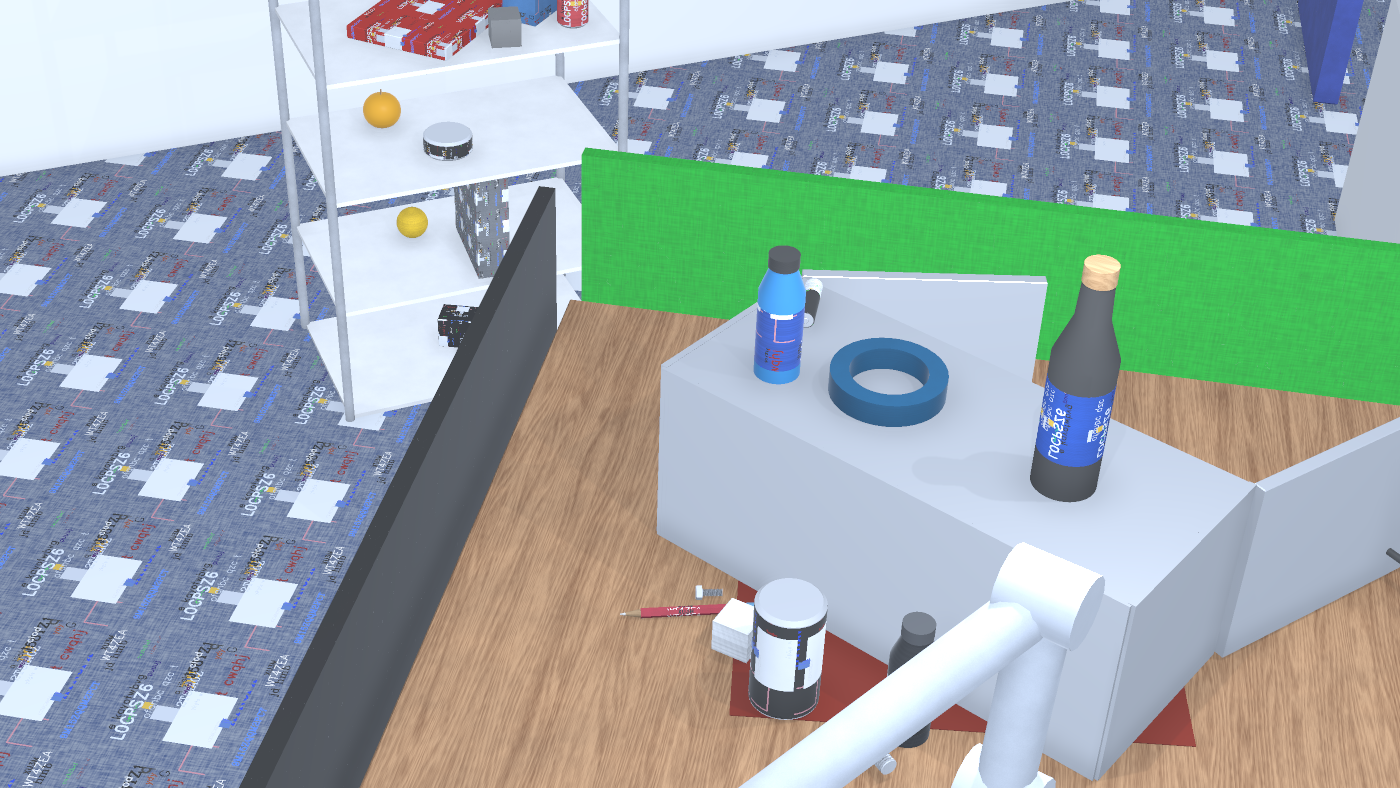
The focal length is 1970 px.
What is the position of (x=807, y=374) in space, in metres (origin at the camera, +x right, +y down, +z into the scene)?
(0.104, -0.019, 1.900)

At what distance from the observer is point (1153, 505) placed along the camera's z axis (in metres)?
1.754

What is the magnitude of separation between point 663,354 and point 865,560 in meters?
0.535

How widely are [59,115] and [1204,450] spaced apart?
2.809 m

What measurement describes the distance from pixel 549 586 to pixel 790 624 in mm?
312

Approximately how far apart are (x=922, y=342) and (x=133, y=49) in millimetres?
2670

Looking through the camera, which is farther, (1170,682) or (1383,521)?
(1383,521)

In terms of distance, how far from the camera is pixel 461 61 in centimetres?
321.1

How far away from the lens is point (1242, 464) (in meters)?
2.153

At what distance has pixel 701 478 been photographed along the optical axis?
76.21 inches

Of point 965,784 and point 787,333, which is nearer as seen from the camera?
point 965,784

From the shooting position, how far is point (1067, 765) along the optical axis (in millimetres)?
1777

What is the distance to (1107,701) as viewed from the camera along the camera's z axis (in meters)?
1.708

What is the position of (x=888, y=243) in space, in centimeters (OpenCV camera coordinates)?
(22.7, -18.2, 237.5)

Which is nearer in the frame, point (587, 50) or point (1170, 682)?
point (1170, 682)

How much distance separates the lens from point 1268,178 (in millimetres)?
4338

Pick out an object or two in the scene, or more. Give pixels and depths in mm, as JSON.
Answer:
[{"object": "can", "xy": [787, 648], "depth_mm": 1756}, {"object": "bottle", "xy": [1079, 391], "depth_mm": 1684}]

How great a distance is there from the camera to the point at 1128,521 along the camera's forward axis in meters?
1.735
